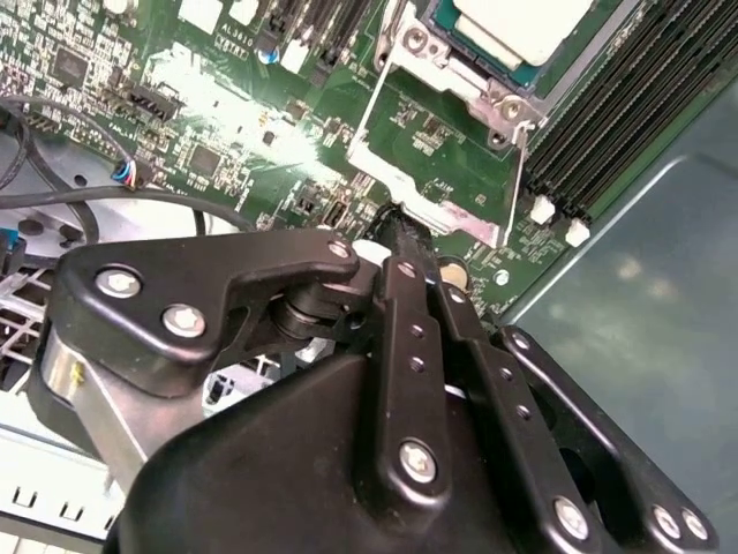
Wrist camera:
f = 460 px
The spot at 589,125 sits 185 mm from the camera.
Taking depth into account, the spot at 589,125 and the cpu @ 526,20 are 51 mm apart.
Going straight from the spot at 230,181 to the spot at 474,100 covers 109 mm.
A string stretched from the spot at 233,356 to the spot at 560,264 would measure 173 mm.
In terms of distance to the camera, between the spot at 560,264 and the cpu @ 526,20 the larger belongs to the spot at 560,264.
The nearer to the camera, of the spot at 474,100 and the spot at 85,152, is the spot at 474,100.
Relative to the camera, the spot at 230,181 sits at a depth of 202 mm.
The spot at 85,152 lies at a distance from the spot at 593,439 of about 227 mm.
